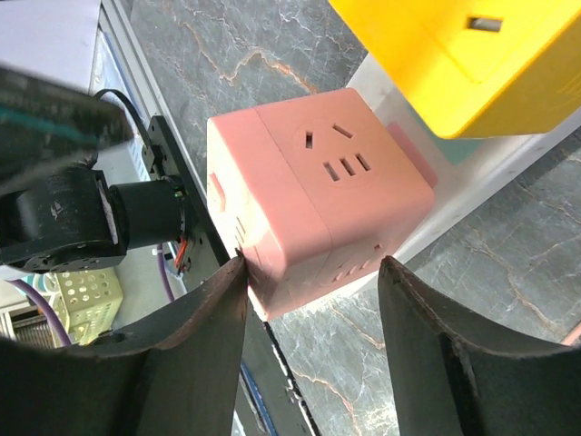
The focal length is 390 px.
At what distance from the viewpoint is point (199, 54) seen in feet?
1.135

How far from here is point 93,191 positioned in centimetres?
33.4

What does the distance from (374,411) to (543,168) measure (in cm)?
18.0

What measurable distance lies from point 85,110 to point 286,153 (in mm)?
55

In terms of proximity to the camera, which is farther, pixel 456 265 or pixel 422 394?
pixel 456 265

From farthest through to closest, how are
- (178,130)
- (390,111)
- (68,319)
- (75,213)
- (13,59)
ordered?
(68,319)
(13,59)
(178,130)
(75,213)
(390,111)

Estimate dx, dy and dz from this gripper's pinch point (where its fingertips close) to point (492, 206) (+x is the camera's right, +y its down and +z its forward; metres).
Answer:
(0.079, -0.022, 0.017)

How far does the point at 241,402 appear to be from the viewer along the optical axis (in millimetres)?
382

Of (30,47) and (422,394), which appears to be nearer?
(422,394)

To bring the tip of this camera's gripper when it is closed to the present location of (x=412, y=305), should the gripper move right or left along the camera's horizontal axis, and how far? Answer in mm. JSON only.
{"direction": "right", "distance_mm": 20}

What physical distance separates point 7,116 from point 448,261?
0.176m

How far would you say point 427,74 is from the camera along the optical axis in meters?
0.086

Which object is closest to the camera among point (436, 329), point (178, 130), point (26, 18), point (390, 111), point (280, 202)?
point (436, 329)

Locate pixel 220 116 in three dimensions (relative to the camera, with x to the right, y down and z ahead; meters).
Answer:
(-0.022, -0.033, 0.129)

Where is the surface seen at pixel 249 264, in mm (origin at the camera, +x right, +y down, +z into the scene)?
(-14, 16, 137)

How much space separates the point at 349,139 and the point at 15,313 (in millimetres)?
3863

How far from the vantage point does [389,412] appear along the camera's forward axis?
0.235m

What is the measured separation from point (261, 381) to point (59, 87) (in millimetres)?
308

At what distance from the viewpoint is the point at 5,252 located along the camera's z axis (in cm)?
29.7

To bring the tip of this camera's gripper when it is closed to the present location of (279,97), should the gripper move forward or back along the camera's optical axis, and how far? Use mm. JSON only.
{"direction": "forward", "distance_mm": 120}

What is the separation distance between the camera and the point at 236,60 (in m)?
0.303

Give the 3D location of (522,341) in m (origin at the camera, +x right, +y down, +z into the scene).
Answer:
(0.042, 0.022, 0.068)

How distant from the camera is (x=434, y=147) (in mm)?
152

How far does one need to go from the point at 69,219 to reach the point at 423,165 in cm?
27.2

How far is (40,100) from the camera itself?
0.097 meters

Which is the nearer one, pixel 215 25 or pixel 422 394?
pixel 422 394

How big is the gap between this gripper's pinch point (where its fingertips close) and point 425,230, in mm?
52
